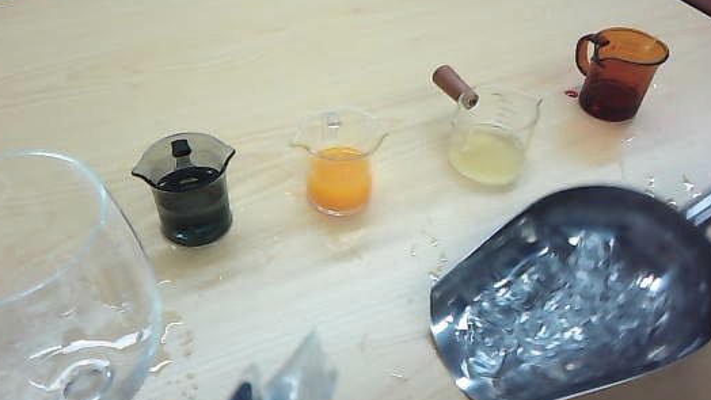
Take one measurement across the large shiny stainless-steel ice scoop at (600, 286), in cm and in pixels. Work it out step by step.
Real span ≈ 12.1 cm
Edges: (570, 188), (629, 379)
Span in the image = √((629 - 570)² + (379 - 188)²) = 200 px
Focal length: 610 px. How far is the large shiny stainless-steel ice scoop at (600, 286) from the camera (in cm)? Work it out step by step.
Distance from the camera = focal length × real span / span in the image = 610 × 12.1 / 200 = 36.9 cm
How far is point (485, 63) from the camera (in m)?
0.61
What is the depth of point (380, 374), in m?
0.36
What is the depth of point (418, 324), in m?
0.39
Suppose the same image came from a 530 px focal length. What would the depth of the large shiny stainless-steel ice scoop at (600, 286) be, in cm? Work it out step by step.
Distance from the camera = focal length × real span / span in the image = 530 × 12.1 / 200 = 32.1 cm
